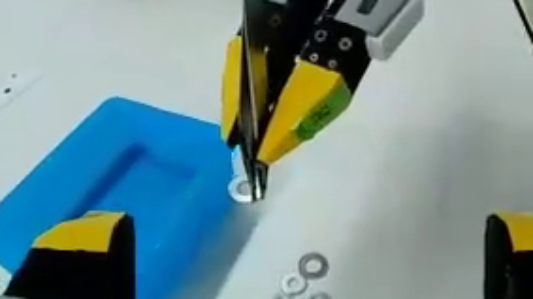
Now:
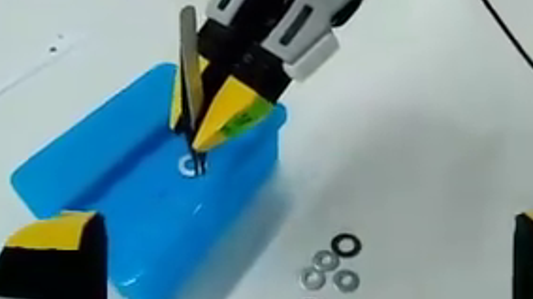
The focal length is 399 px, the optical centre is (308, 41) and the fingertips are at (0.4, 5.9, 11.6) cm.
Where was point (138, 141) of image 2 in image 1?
[100, 177]
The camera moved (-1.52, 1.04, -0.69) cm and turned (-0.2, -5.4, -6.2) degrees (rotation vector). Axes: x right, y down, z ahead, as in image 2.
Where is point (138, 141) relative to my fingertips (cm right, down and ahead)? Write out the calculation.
In image 1: (100, 177)
Lens distortion: too large to triangulate
Depth by eye ≈ 29.3 cm
Right of the camera ≈ -13.7 cm
Down from the camera ≈ 8.1 cm
Offset = (right, down, depth) − fingertips = (-13.7, 8.1, 29.3) − (0.4, 5.9, 11.6) = (-14.1, 2.2, 17.7) cm
Would closing now pinch that exact spot? no
